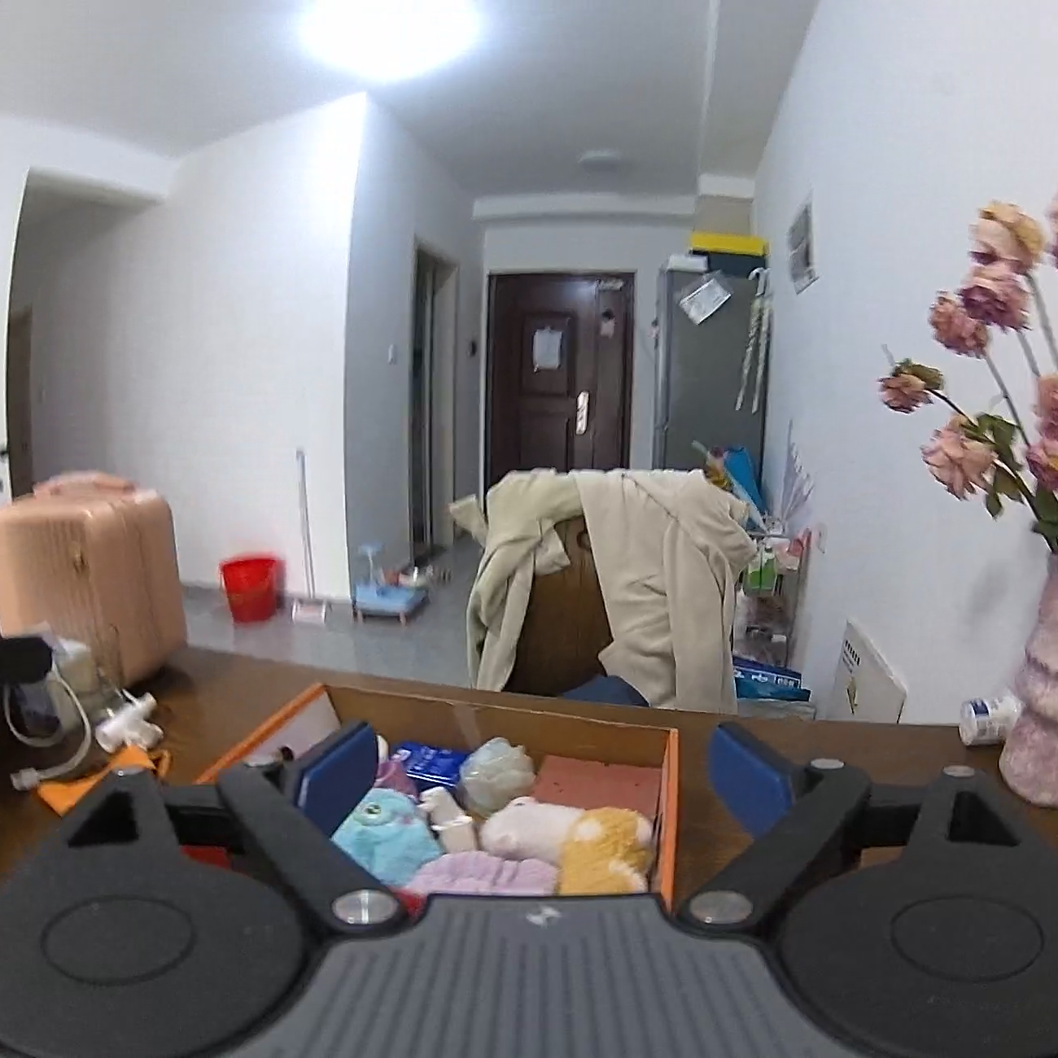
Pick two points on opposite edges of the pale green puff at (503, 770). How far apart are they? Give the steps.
Physical size ≈ 6.5 cm
Edge pixels: (459, 796), (529, 756)
Size in the image = √((529 - 459)² + (796 - 756)²) = 81 px
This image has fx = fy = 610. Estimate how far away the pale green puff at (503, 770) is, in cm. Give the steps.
Distance = focal length · physical size / size in the image = 610 · 6.5 / 81 = 49.0 cm
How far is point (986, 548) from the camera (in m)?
0.74
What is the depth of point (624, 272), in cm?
419.3
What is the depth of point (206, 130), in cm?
218.1
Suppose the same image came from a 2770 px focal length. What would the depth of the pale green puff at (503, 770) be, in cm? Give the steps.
Distance = focal length · physical size / size in the image = 2770 · 6.5 / 81 = 222.3 cm
